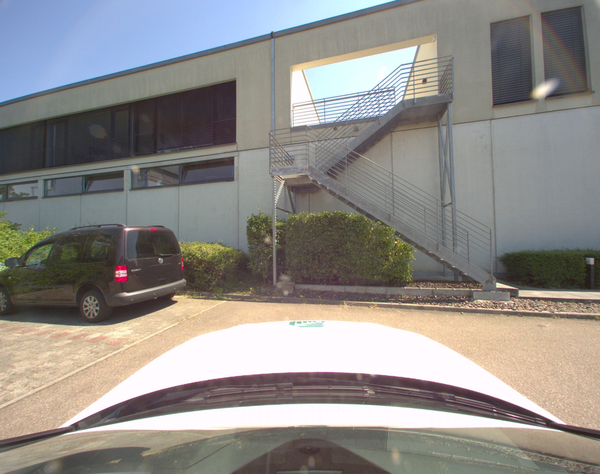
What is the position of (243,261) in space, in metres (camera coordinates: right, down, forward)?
(-2.01, 0.85, 7.38)

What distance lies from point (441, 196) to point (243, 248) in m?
7.11

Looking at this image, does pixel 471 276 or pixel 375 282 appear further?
pixel 375 282

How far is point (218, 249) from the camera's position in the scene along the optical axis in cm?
677

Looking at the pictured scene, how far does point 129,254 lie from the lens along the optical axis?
4.34m

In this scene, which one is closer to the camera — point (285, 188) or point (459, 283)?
point (459, 283)

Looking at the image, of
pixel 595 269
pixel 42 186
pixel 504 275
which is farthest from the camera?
pixel 42 186

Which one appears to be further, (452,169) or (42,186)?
(42,186)

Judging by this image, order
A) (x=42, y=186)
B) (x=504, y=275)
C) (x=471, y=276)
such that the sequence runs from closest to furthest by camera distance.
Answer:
(x=471, y=276) → (x=504, y=275) → (x=42, y=186)

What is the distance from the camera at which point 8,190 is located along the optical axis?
12.6 meters

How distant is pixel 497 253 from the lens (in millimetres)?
6810

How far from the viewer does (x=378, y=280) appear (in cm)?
630

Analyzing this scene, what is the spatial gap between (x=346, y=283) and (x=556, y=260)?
16.6ft

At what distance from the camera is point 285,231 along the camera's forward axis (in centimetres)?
729

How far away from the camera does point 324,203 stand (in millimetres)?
8115

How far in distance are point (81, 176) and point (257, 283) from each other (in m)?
11.7

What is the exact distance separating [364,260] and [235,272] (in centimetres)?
374

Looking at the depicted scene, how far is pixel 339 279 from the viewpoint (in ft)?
18.7

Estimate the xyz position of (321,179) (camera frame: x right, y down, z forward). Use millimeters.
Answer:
(443, -1445, 5875)

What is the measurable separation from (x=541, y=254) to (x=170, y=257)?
883 centimetres

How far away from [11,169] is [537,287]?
23.6m

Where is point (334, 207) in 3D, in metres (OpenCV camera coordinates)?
(1.08, -1.01, 8.01)

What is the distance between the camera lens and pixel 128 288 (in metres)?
4.22
